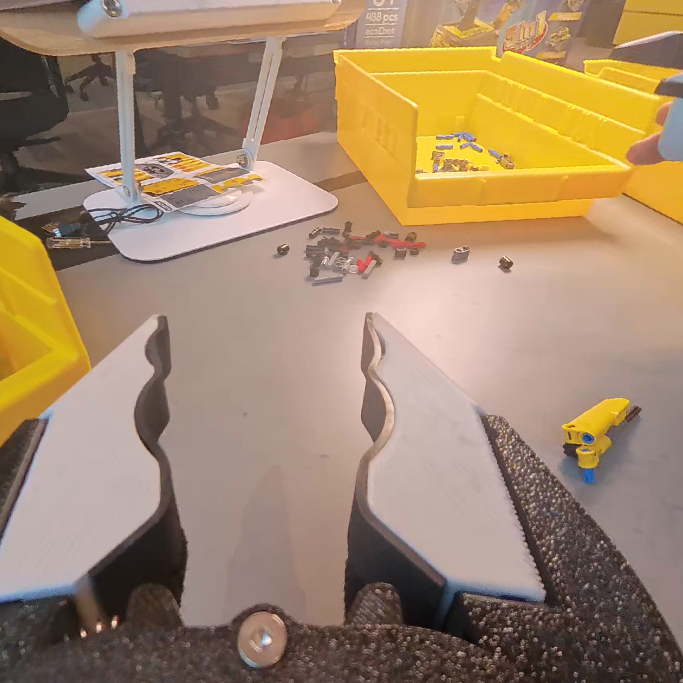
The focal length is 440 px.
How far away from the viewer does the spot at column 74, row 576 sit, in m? Its depth is about 0.055 meters.
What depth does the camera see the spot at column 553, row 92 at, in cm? Depth: 52.0 centimeters.
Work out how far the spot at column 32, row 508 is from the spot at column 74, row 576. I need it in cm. It's about 1.6 centimeters.
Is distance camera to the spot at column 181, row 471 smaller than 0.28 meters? yes
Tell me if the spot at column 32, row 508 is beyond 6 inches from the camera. no
